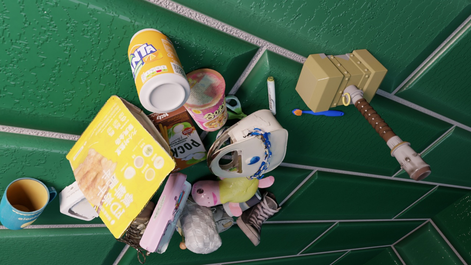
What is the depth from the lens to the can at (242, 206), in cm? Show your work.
Edge pixels: (225, 211), (261, 197)
Real span across the view ≈ 12.3 cm
Span in the image = √((261 - 225)² + (211 - 197)²) = 39 px
Focal length ≈ 340 px
Depth = focal length · real span / span in the image = 340 · 12.3 / 39 = 107.2 cm
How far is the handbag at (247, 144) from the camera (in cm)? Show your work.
Edge pixels: (208, 150), (286, 150)
Real span across the view ≈ 18.9 cm
Span in the image = 286 - 208 = 78 px
Depth = focal length · real span / span in the image = 340 · 18.9 / 78 = 82.4 cm
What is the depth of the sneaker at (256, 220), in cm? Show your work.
Edge pixels: (275, 197), (242, 231)
Real span across the view ≈ 15.0 cm
Span in the image = √((275 - 242)² + (231 - 197)²) = 47 px
Depth = focal length · real span / span in the image = 340 · 15.0 / 47 = 108.5 cm
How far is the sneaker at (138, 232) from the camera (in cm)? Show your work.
Edge pixels: (153, 202), (119, 241)
Real span across the view ≈ 13.7 cm
Span in the image = √((153 - 119)² + (241 - 202)²) = 52 px
Depth = focal length · real span / span in the image = 340 · 13.7 / 52 = 89.6 cm
